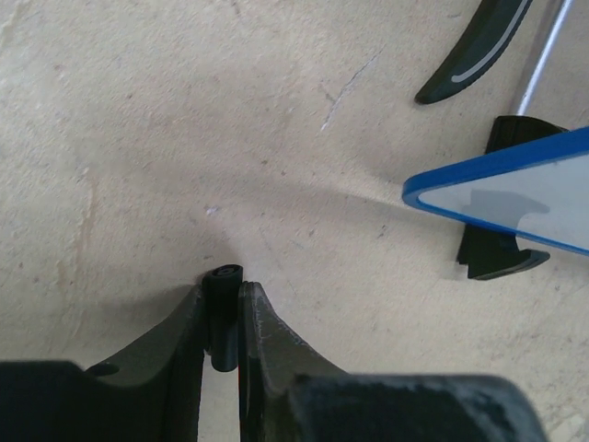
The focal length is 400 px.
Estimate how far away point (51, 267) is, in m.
0.131
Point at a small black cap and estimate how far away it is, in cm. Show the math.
Position in the image: (222, 313)
Opposite edges: (221, 266), (221, 371)
Apparent span = 371 − 266 = 105 px
Actual span ≈ 4.0 cm
Depth = focal length × actual span / apparent span = 400 × 4.0 / 105 = 15.2 cm
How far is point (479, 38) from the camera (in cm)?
15.7
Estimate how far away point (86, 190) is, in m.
0.129
